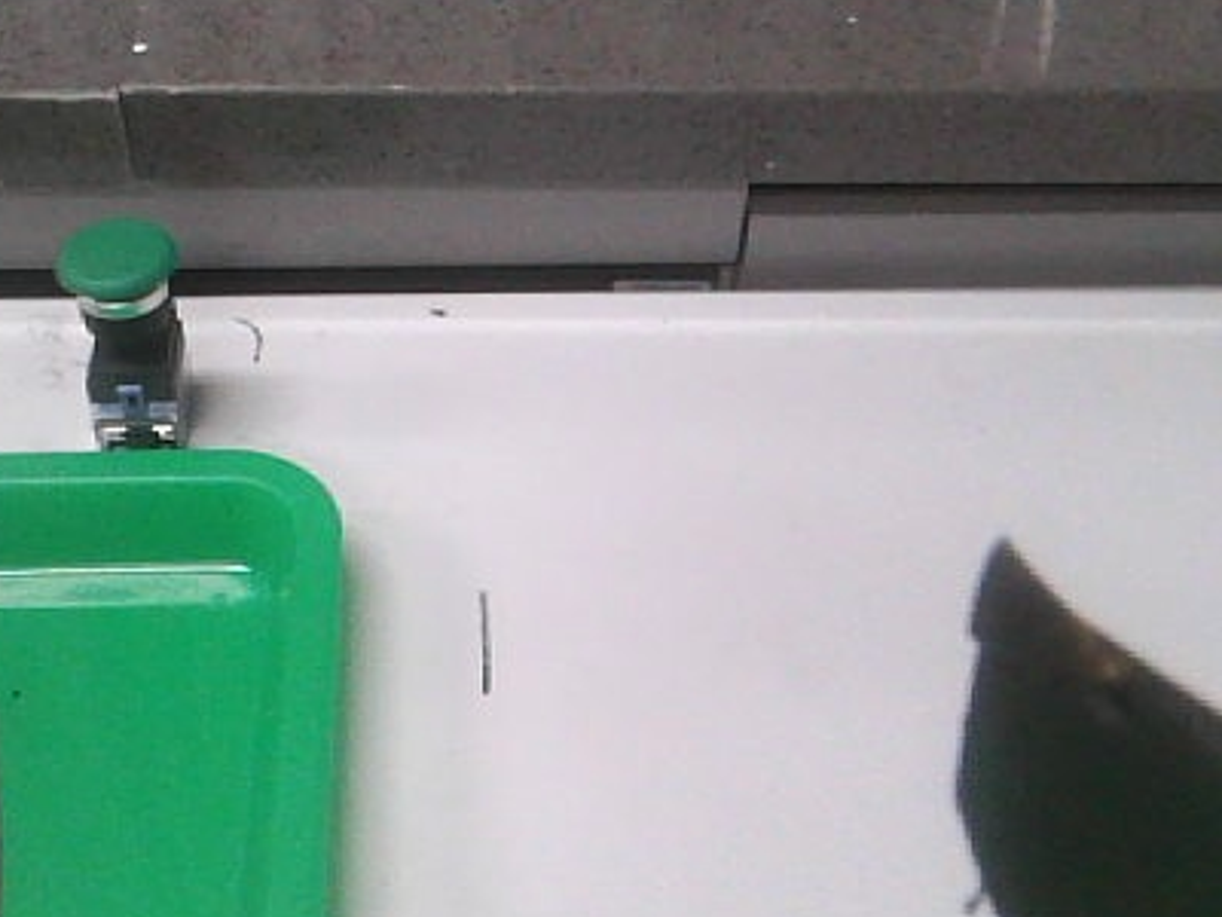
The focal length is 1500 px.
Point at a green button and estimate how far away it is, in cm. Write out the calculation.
Location: (120, 258)
Endpoints: (59, 259), (175, 259)
Size in the image = 175 - 59 = 116 px
True size ≈ 3.7 cm
Distance from the camera = focal length × true size / size in the image = 1500 × 3.7 / 116 = 47.8 cm
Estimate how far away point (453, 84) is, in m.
0.522
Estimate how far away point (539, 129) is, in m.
0.528
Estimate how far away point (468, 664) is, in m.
0.446
